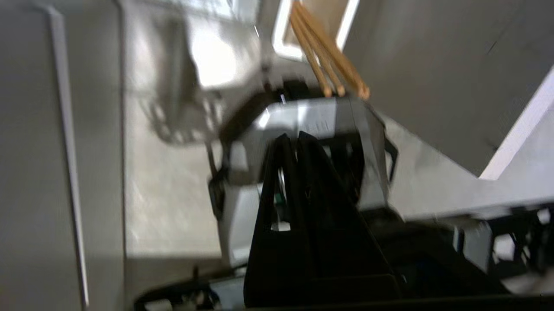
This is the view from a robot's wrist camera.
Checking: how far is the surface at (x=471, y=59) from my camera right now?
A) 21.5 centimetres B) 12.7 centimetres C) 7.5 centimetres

A

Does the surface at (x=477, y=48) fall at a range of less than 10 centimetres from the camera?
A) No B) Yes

A

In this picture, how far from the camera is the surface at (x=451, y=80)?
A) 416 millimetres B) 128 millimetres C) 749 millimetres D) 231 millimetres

D

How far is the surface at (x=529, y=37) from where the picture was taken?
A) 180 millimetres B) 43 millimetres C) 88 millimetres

A

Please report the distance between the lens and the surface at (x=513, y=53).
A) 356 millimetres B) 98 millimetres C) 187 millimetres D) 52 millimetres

C

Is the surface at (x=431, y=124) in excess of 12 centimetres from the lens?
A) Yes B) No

A

